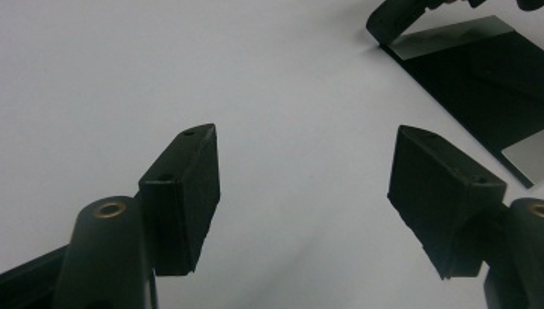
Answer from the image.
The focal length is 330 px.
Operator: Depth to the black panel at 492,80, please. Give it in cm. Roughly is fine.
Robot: 26 centimetres
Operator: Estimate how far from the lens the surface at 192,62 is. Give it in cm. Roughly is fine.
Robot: 24 centimetres
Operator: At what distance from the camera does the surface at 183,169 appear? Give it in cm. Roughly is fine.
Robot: 8 centimetres
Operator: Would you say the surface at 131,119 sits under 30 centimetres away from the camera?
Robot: yes
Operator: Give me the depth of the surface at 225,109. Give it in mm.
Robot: 214 millimetres
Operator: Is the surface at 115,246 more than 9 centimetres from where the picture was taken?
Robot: no
